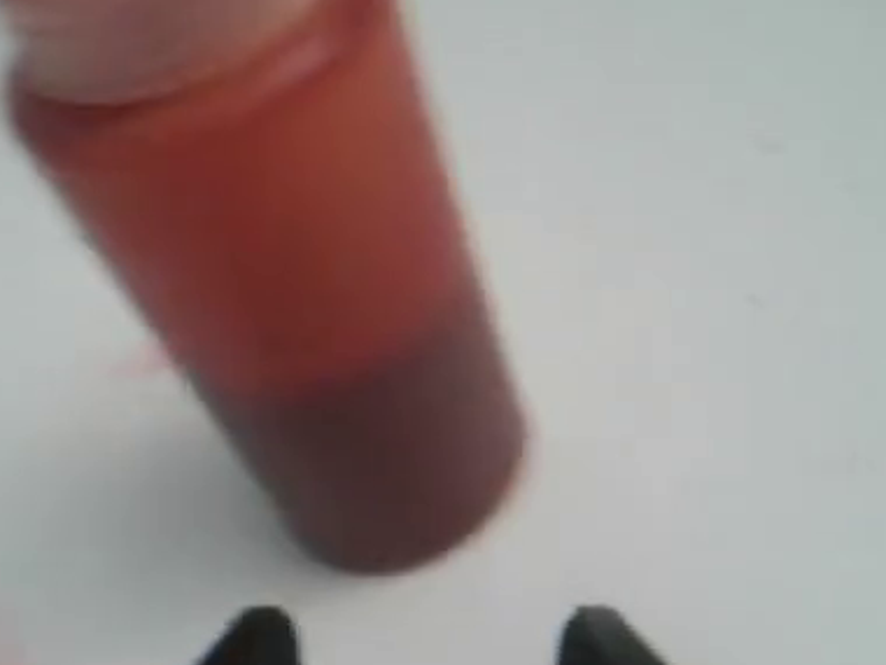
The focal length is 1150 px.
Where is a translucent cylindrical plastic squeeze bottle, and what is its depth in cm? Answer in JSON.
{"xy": [220, 103], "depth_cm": 18.2}
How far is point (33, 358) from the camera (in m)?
0.388
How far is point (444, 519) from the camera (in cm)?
28.5
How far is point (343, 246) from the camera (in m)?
0.212
